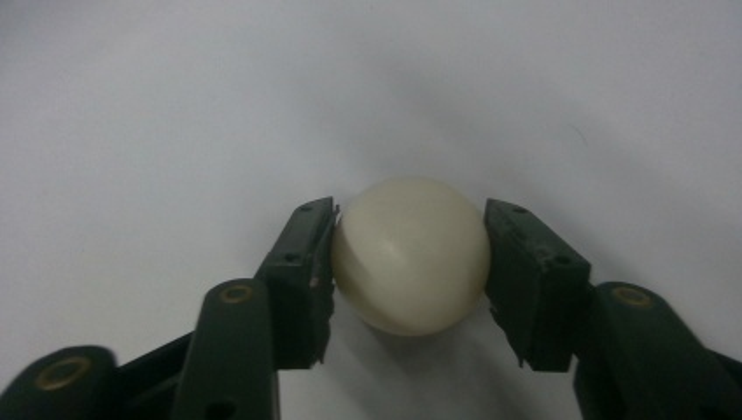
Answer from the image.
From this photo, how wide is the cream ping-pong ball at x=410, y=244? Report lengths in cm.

3.5 centimetres

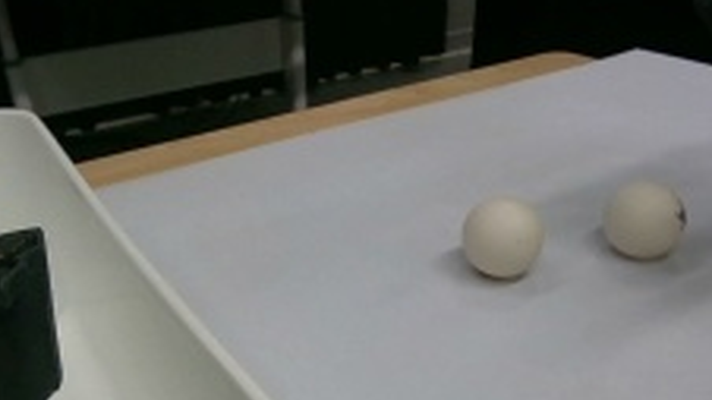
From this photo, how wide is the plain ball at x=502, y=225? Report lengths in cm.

3.7 centimetres

